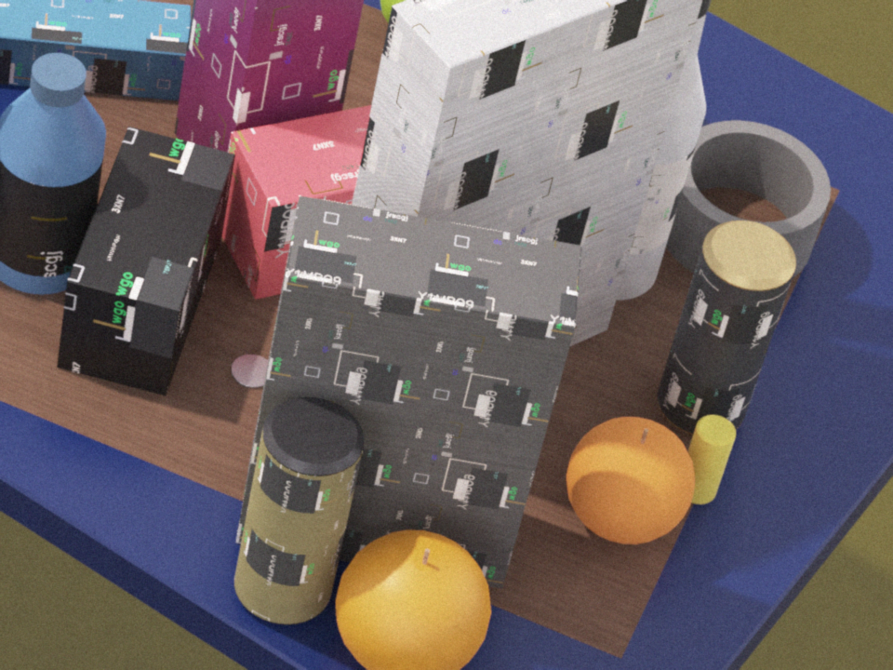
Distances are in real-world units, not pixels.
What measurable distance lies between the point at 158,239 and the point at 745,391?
13.63 inches

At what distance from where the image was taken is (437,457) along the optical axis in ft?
6.134

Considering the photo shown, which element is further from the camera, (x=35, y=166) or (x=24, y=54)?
(x=24, y=54)

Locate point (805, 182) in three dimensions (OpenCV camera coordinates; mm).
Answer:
(219, -93, 2150)

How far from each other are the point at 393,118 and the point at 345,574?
0.243m

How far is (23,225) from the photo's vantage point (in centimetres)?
199.8

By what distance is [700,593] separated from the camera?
1.966m

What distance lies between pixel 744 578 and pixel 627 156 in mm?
245

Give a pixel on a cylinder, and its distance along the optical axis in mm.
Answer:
(710, 455), 1977 mm

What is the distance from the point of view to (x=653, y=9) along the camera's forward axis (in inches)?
73.78

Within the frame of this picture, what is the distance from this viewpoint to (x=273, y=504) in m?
1.833

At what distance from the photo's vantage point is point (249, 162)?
2024 mm

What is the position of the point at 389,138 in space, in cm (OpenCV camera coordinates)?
(-3.0, -10.4, 186.8)

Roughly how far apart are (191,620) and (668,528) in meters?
0.269

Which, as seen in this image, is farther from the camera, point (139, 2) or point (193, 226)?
point (139, 2)

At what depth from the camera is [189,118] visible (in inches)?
83.29

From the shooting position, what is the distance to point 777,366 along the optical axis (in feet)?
6.870
